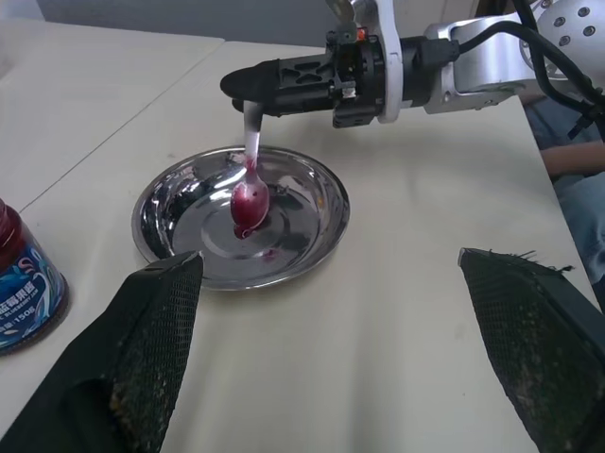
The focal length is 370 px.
Estimate the camera's range to the spot at pixel (233, 92). In cm, please.
=> 25.0 cm
Tell me how far into the scene the spot at pixel (52, 217) sits, measured from the camera. In cm, please.
=> 27.7 cm
So how far away from us is the spot at pixel (250, 95) in this picture? In cm, please.
=> 24.8 cm
From the camera, how far is the spot at pixel (136, 157)? In cm, please.
=> 33.6 cm
Compute the depth of the spot at pixel (429, 158) in camera coordinates. In cm, please.
=> 33.0 cm
How far is the spot at pixel (448, 75) from me, looking through this camera? In cm, please.
=> 23.9 cm
